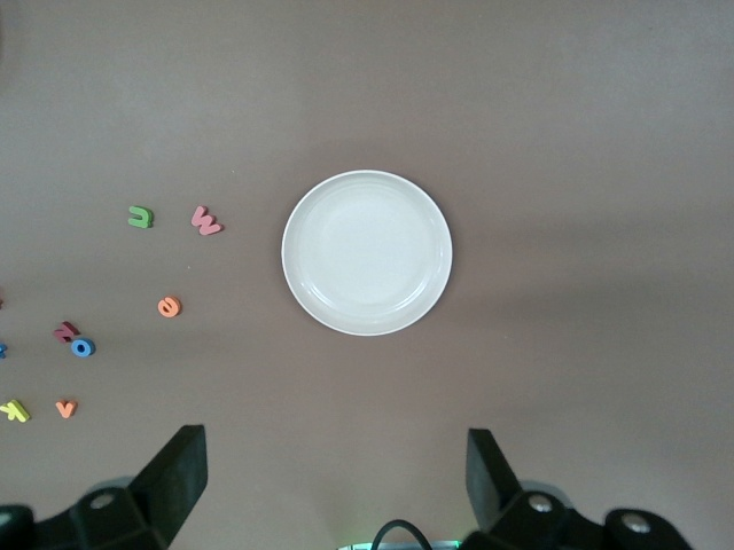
how far away is the spot at (173,45) from the camera in this shot
Round it. Reply in plain English. -> The distance from the camera to the spot at (173,45) is 19 inches.
how far away is the spot at (430,189) from the camera in this shot
Round it. Reply in plain English. -> The distance from the camera to the spot at (430,189) is 20 inches.
how far away is the spot at (705,41) from the camera in this shot
Round it. Reply in plain English. -> The distance from the camera to the spot at (705,41) is 18 inches.
how far away is the spot at (333,372) from the camera in this shot
Round it. Reply in plain English. -> The distance from the camera to the spot at (333,372) is 23 inches.
how far away is the spot at (280,375) from the camera in this shot
Round it. Reply in plain English. -> The distance from the camera to the spot at (280,375) is 23 inches.
how far away is the spot at (657,324) from the camera in this shot
Round it. Reply in plain English. -> The distance from the camera to the spot at (657,324) is 22 inches.
Along the viewing direction, how far away is the spot at (674,507)? Round it. Reply in plain English. -> The z-distance from the camera to the spot at (674,507) is 25 inches.
Say how far the spot at (657,324) is from the spot at (674,507). Round it. Reply in plain English. -> The distance from the spot at (657,324) to the spot at (674,507) is 11 inches.
